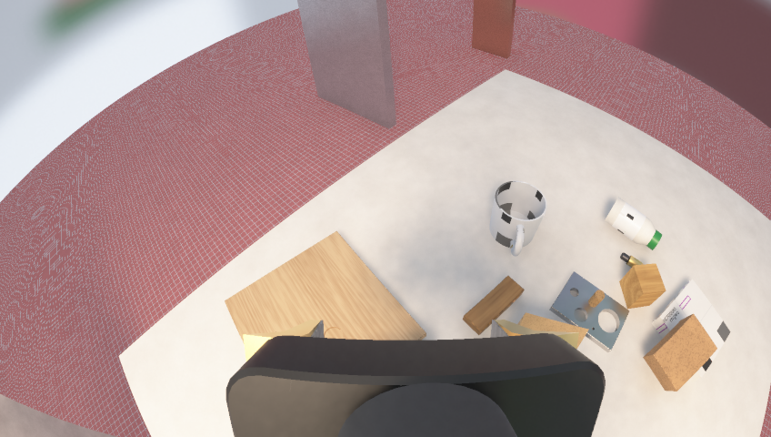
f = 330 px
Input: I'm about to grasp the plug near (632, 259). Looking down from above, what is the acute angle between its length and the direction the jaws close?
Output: 42 deg
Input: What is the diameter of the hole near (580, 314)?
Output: 20 millimetres
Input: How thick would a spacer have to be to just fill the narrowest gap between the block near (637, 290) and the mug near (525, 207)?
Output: 146 millimetres
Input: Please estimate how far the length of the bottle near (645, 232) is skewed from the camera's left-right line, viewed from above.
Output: 49 deg
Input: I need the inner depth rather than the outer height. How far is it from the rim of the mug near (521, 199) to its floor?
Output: 58 millimetres
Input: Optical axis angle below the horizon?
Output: 50 deg
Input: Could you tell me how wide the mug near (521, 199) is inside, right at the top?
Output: 69 millimetres
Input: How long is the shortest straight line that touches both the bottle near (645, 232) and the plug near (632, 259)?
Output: 29 millimetres
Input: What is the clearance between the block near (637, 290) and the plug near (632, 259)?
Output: 9 millimetres
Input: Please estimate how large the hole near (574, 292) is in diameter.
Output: 13 millimetres
